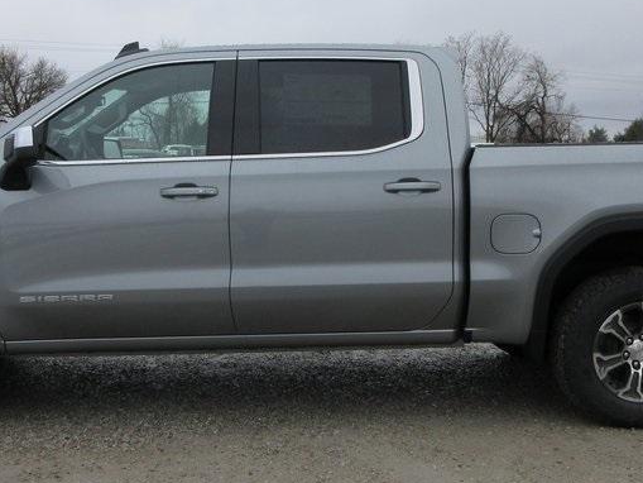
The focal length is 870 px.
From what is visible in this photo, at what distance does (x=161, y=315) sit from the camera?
419 cm

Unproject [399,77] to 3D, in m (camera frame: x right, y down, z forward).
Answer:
(0.40, -0.84, 4.48)

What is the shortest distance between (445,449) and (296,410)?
3.09 feet

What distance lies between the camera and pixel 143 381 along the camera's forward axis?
5.33 metres

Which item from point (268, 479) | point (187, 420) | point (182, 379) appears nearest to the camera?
point (268, 479)

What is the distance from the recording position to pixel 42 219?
410 centimetres

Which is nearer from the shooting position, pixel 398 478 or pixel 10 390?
pixel 398 478

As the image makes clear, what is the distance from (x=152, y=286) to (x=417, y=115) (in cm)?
157

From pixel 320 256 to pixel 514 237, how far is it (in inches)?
37.7

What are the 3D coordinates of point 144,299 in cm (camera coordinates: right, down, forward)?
(-86, 28, 415)

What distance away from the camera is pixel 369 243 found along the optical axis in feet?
13.9

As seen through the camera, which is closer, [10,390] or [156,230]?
[156,230]

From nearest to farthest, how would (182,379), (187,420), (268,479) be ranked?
(268,479) < (187,420) < (182,379)

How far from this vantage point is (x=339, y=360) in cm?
592

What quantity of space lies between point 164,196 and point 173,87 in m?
0.60

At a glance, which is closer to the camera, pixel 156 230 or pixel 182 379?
pixel 156 230

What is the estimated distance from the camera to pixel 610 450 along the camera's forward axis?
411 centimetres

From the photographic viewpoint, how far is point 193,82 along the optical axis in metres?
4.38

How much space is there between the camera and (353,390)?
203 inches

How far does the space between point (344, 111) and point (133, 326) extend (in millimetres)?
1500

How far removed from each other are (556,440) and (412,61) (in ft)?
6.69

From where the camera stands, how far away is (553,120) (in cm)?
4280

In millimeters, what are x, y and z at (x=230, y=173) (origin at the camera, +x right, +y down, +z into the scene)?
(-444, -328, 4197)
